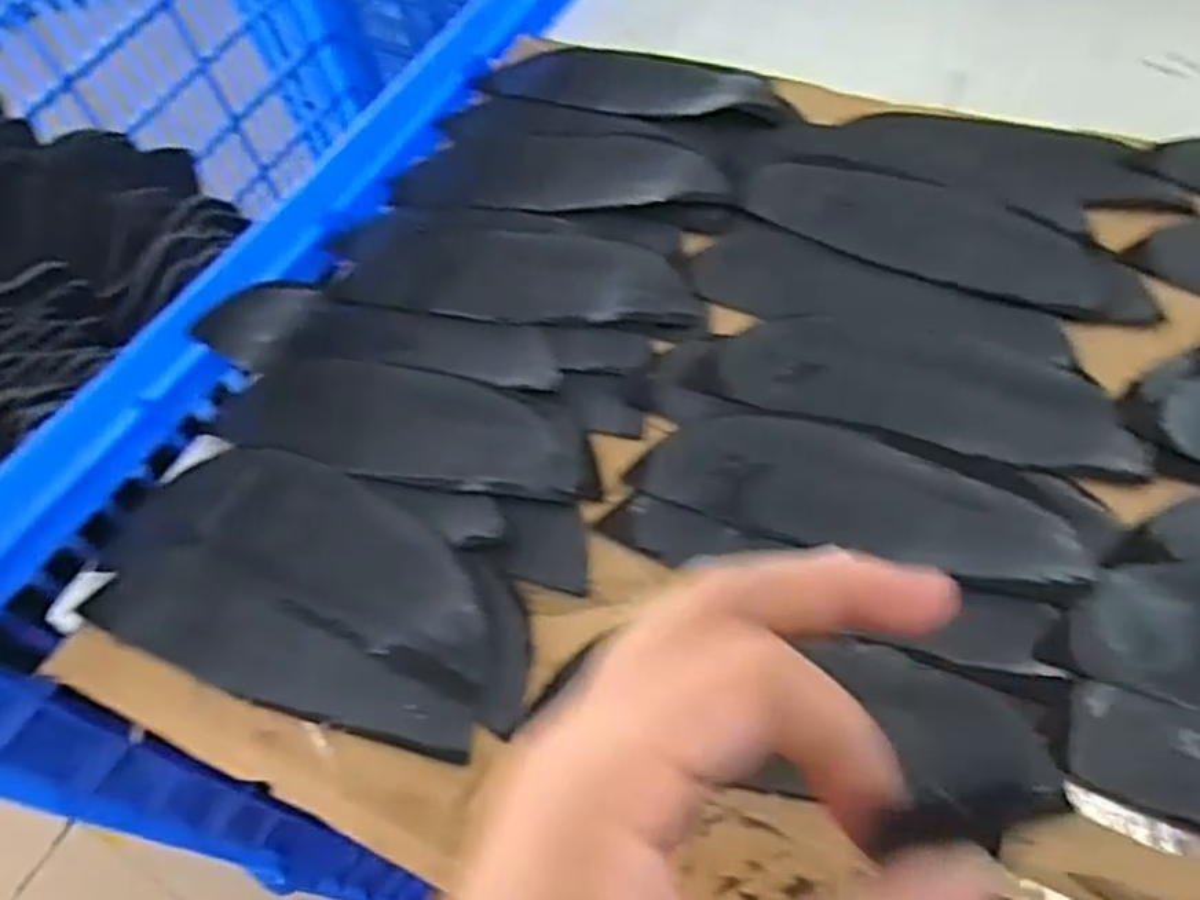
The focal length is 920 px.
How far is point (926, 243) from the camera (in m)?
0.350
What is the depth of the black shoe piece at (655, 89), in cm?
41.9
